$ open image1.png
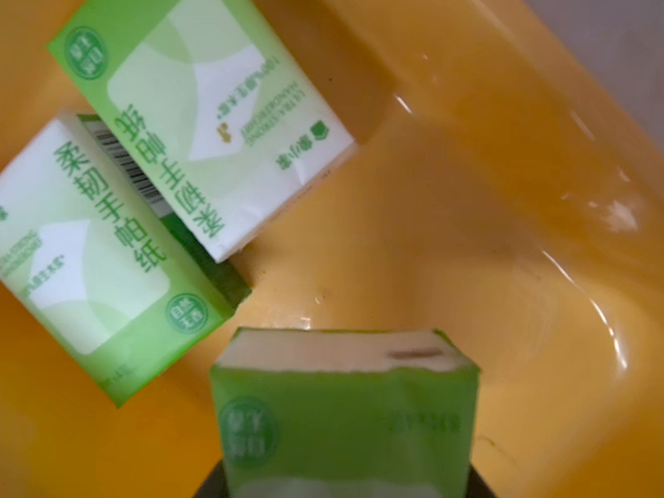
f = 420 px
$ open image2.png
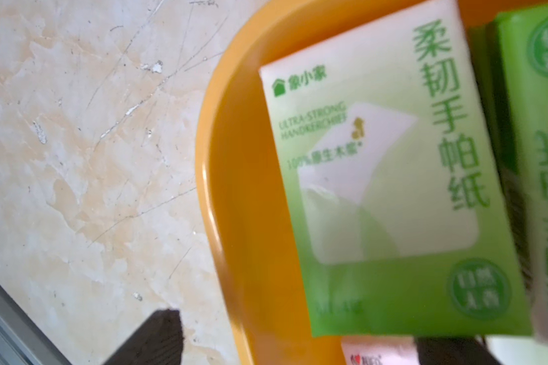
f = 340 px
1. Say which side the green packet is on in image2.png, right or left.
right
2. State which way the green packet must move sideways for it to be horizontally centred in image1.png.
right
